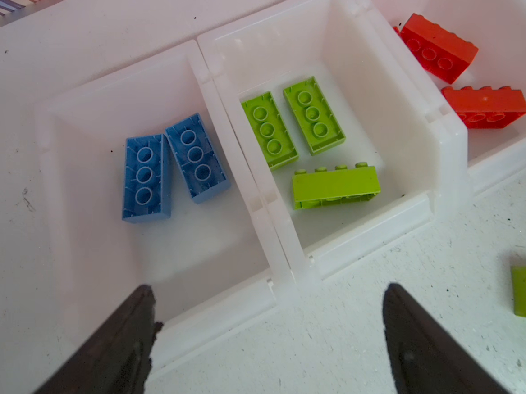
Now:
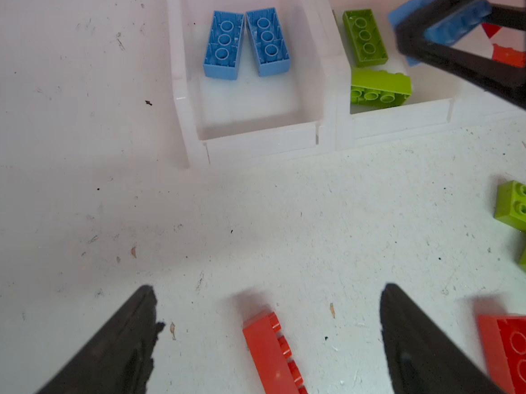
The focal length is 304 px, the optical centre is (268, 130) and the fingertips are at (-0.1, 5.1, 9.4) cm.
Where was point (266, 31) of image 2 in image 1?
[192, 148]
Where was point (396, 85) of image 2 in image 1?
[359, 185]
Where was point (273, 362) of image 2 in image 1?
out of view
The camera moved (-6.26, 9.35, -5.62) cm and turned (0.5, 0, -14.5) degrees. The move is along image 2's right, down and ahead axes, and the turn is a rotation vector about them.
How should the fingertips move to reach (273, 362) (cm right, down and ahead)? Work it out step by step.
Same point in image 1: out of view, so can't triangulate
Depth: about 19.8 cm
Right of the camera: about 0.3 cm
Down from the camera: about 14.2 cm
From the fingertips = (right, down, depth) - fingertips = (0.3, 14.2, 19.8) - (-0.1, 5.1, 9.4) = (0.4, 9.1, 10.4) cm
Between the fingers? no
